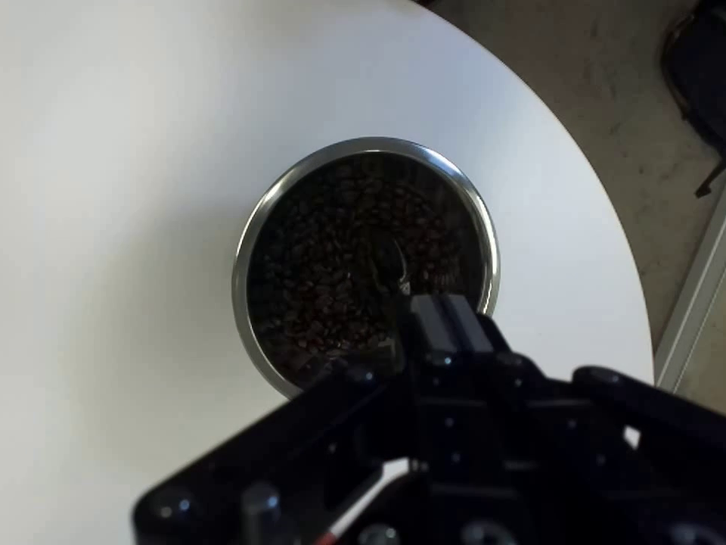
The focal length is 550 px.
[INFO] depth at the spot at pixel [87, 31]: 14.5 inches
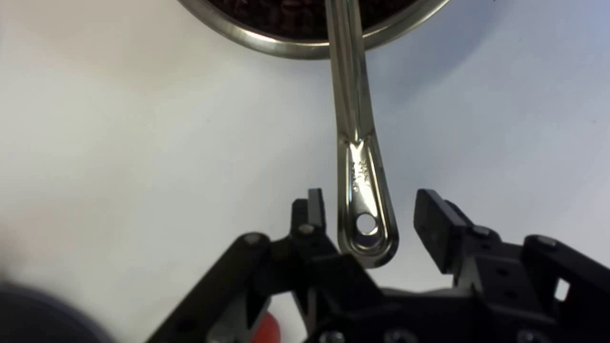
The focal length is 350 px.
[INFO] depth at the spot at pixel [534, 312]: 3.3 inches
